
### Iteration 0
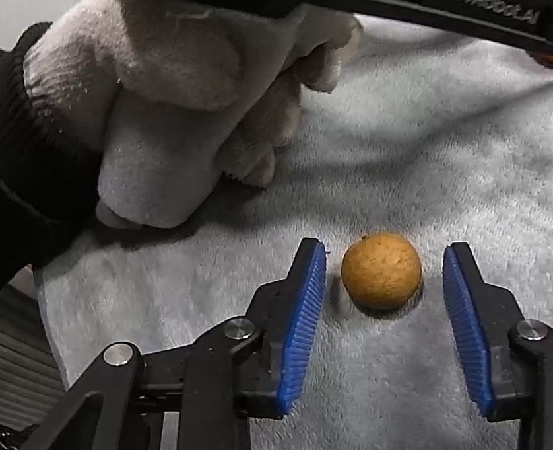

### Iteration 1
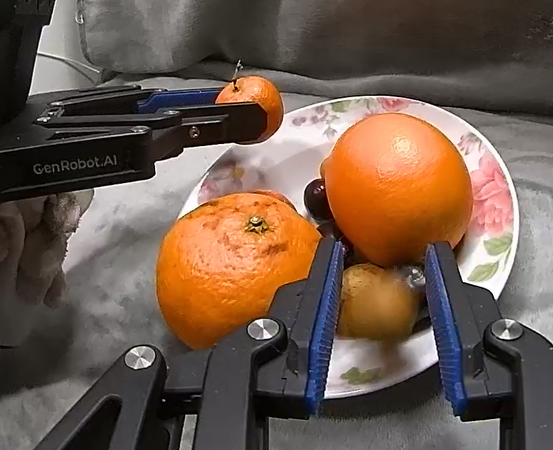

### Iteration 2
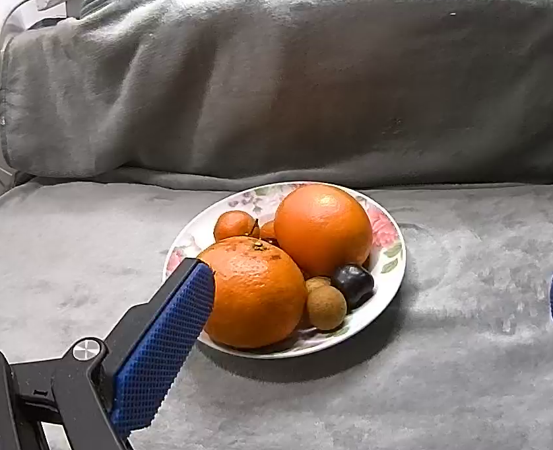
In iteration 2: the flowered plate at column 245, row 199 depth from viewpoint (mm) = 357
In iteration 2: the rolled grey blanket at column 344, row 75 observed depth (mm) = 326
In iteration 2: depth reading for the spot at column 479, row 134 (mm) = 329
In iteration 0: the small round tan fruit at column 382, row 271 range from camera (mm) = 115
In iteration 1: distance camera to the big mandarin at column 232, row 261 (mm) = 140
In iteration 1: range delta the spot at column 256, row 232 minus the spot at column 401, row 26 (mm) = -81
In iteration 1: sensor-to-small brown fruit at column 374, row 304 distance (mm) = 150
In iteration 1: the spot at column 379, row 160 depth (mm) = 156
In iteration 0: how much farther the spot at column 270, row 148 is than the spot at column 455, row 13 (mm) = 73
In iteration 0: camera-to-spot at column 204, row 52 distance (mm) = 105
